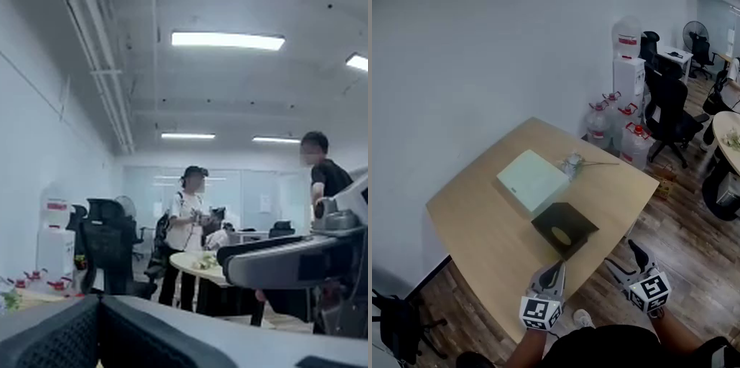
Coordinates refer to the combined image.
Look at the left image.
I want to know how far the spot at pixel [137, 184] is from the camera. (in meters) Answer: 5.20 metres
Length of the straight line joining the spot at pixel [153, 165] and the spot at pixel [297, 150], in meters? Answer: 3.65 metres
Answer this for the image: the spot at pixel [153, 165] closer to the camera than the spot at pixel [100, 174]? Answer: nope
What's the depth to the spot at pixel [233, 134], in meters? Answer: 5.70 metres
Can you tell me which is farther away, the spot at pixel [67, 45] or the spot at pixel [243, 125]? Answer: the spot at pixel [243, 125]
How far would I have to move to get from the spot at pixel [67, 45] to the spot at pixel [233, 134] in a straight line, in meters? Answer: 4.32 metres
